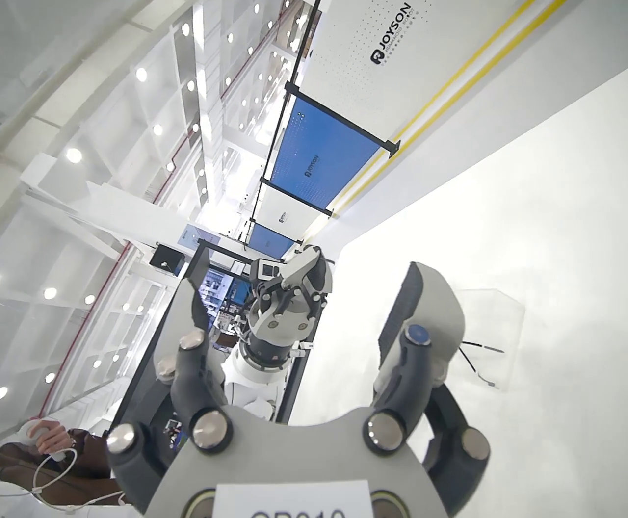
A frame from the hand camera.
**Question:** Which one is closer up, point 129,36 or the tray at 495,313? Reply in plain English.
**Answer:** Of point 129,36 and the tray at 495,313, the lower depth value goes to the tray at 495,313.

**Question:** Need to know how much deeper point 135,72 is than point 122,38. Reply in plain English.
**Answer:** The distance from the camera to point 135,72 minus the distance to point 122,38 comes out to 1.1 ft.

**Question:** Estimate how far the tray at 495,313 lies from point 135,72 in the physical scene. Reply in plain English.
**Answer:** Point 135,72 and the tray at 495,313 are 10.4 ft apart.

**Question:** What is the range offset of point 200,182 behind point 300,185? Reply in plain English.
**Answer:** Taking point 300,185 as the reference, point 200,182 is farther away by 5.3 ft.

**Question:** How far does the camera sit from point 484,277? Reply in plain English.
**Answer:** The z-distance from the camera to point 484,277 is 0.9 ft.

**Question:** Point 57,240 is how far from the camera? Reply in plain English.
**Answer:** Looking through the camera, point 57,240 is about 7.0 ft away.

